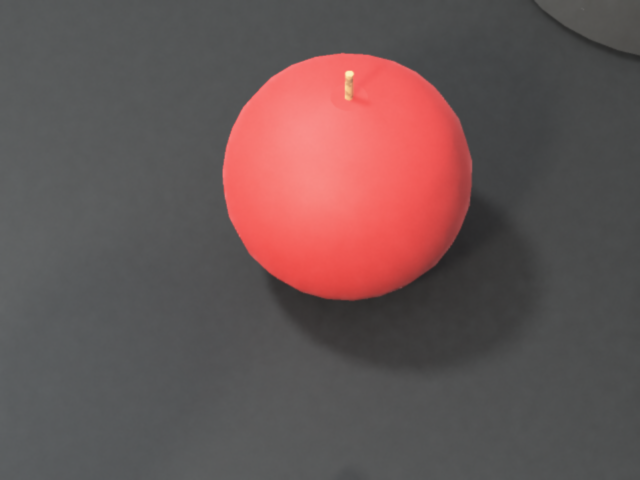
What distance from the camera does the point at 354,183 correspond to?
1.659 feet

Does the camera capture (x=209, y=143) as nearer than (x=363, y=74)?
No

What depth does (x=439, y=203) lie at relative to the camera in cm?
51.7

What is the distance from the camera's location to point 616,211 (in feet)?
1.914

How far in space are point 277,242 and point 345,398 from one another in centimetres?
5.6

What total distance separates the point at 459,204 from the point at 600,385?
74 millimetres

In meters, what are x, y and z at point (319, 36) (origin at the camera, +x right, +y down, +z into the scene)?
(0.000, -0.076, 0.637)

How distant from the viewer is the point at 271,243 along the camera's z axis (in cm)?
52.1

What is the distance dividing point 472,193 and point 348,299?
0.242 ft

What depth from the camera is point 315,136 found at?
509mm

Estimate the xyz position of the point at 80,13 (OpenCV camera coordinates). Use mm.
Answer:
(-91, -86, 645)

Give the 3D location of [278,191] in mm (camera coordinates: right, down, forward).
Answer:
(-13, -15, 512)

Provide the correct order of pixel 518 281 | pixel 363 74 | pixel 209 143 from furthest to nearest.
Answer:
pixel 209 143 → pixel 518 281 → pixel 363 74

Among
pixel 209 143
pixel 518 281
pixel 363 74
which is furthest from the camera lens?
pixel 209 143

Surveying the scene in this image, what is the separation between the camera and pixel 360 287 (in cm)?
52.7

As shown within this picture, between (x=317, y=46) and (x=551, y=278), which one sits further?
(x=317, y=46)

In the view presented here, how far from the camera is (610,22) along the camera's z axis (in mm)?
619

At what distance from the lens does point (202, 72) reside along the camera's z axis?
2.050ft

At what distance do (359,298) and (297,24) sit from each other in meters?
0.144

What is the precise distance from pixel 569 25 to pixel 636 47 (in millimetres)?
27

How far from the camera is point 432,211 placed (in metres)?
0.516

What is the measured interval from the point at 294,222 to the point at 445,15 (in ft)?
0.538

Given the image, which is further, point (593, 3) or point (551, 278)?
point (593, 3)
